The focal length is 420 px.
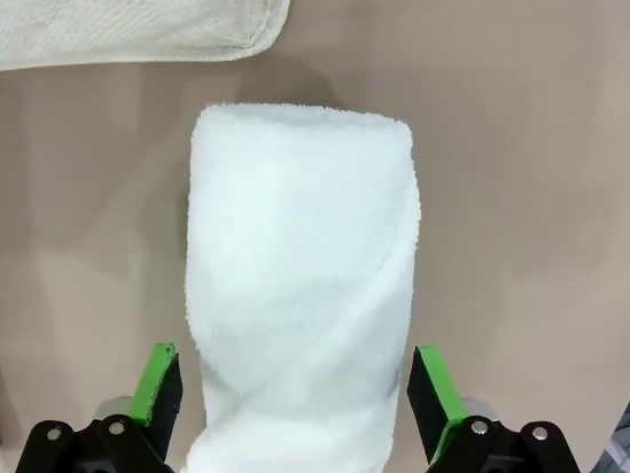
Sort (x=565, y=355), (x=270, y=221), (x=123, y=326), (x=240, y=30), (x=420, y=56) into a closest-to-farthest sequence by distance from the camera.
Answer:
(x=270, y=221), (x=240, y=30), (x=420, y=56), (x=123, y=326), (x=565, y=355)

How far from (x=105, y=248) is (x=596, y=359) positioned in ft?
1.000

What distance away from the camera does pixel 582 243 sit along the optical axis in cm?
19.7

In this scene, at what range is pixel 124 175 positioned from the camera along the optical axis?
0.166 m

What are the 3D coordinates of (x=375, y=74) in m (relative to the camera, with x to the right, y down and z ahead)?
(0.025, -0.067, 0.161)

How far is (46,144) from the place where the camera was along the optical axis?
157 mm

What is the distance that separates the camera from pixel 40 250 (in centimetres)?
17.3

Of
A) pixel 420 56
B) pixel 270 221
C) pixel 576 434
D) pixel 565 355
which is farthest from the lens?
pixel 576 434

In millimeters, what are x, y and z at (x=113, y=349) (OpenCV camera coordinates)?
(-105, 59, 193)

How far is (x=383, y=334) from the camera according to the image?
0.118 meters

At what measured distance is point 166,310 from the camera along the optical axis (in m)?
0.188

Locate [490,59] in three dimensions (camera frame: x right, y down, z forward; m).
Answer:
(0.078, -0.078, 0.161)

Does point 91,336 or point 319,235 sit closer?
point 319,235

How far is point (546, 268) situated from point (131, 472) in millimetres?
210

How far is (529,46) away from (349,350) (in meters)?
0.156

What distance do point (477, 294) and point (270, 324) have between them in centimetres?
13.0

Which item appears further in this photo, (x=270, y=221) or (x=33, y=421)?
(x=33, y=421)

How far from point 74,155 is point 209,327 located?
4.16 inches

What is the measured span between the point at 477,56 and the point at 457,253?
9.2cm

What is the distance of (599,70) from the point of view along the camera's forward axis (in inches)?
6.49

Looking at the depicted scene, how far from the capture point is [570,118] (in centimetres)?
17.3

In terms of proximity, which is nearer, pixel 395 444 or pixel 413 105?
pixel 413 105

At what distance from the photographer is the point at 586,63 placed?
16.4 centimetres
